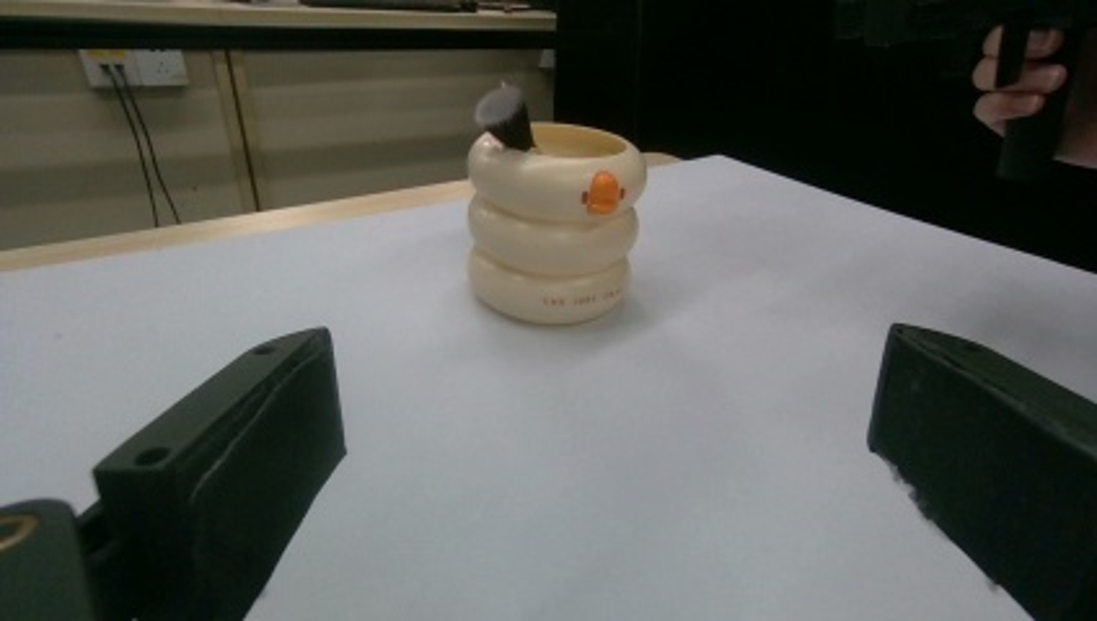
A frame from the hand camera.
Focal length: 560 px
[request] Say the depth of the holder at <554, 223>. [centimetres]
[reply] Around 29.8 cm.
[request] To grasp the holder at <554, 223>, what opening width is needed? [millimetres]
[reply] It's about 96 mm across.
